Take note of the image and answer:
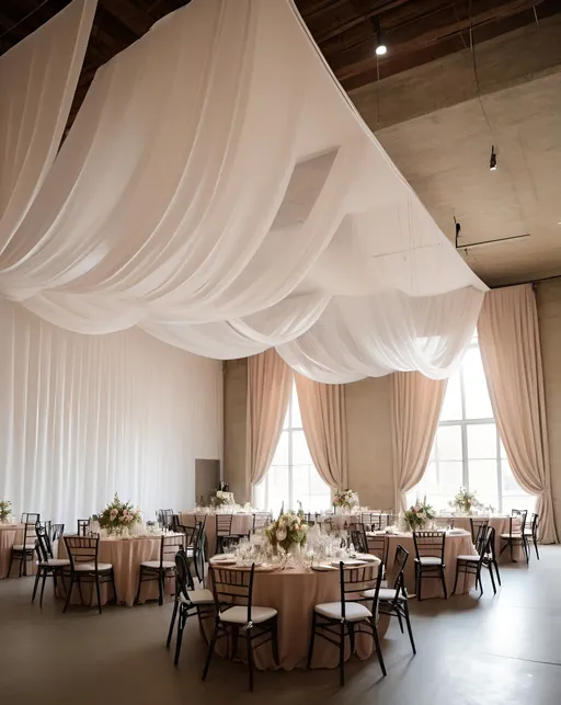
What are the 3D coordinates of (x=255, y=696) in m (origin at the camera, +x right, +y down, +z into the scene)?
(-0.17, 2.41, 4.44)

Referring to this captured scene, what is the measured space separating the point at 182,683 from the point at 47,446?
27.4 ft

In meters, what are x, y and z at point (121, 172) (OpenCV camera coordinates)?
(-1.25, -1.41, 4.97)

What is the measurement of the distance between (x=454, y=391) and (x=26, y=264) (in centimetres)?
1148

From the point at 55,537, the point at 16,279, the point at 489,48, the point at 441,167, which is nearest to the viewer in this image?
the point at 16,279

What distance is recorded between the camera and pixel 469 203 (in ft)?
32.8

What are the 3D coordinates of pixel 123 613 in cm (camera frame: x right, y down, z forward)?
(-177, 294, 713)

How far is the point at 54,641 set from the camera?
5.87m

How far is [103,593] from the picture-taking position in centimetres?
767

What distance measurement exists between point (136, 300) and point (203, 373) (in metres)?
10.4

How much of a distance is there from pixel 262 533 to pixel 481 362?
9.50 m

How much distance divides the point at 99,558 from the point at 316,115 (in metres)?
5.77

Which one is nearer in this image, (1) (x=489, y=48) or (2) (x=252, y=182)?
(2) (x=252, y=182)

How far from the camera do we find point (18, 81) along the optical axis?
4.93 meters

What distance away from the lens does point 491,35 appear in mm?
6773

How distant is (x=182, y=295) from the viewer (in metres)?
6.31

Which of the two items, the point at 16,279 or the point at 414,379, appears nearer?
the point at 16,279

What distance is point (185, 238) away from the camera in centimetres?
519

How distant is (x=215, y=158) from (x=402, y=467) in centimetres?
1128

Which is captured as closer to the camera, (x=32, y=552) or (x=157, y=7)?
(x=157, y=7)

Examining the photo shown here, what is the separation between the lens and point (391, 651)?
5.48 meters

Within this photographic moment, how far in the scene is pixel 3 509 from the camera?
10352 mm

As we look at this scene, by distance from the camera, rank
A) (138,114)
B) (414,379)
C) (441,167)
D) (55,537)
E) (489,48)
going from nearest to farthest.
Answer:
(138,114) < (489,48) < (441,167) < (55,537) < (414,379)
